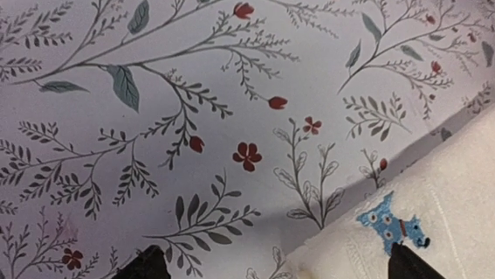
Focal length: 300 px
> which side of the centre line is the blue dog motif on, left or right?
Right.
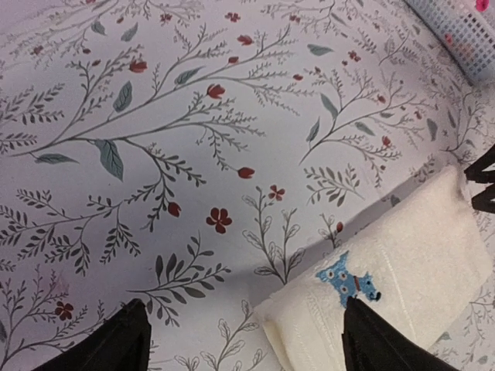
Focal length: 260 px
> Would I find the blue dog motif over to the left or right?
Right.
